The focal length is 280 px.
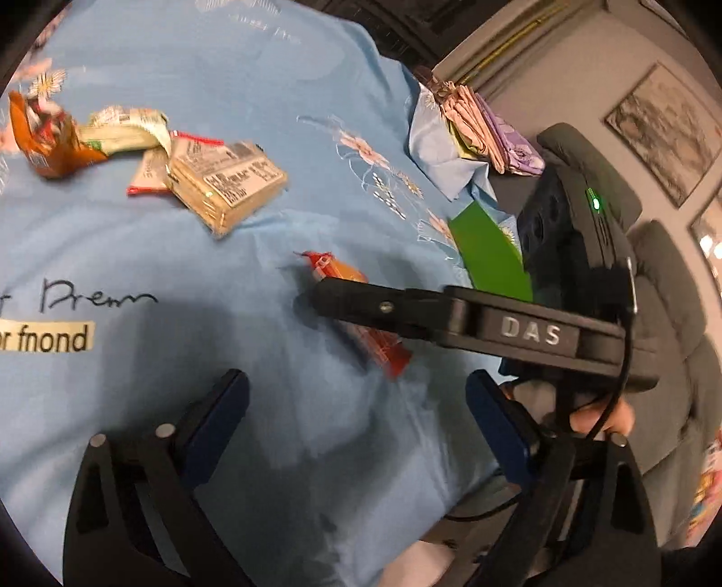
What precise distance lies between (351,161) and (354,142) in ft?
0.344

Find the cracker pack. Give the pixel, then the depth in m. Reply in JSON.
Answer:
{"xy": [226, 185], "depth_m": 0.144}

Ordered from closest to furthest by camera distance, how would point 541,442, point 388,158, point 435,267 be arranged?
1. point 541,442
2. point 435,267
3. point 388,158

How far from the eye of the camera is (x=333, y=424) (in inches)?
5.06

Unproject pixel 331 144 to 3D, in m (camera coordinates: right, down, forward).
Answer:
(-0.044, -0.223, 0.364)

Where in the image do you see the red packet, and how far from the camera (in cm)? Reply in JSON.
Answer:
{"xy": [384, 348], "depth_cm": 14.7}

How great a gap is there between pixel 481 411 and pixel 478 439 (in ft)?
0.427

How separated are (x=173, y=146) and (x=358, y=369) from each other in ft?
0.696

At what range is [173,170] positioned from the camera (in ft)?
0.401

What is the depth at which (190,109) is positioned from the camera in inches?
8.16

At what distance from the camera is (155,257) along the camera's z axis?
115mm

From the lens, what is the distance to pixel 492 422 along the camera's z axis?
3.29 inches

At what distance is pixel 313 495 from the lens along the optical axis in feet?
0.323

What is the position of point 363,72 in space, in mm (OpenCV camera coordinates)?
(4, -538, 507)

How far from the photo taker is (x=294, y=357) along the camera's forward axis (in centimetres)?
13.9

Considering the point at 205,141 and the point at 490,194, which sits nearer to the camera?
the point at 205,141

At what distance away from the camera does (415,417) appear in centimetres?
16.3

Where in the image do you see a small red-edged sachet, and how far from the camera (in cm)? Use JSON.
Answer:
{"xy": [149, 174], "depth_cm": 13.1}

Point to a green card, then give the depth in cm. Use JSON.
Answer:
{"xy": [492, 253], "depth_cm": 35.2}

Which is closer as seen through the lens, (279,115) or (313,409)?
(313,409)
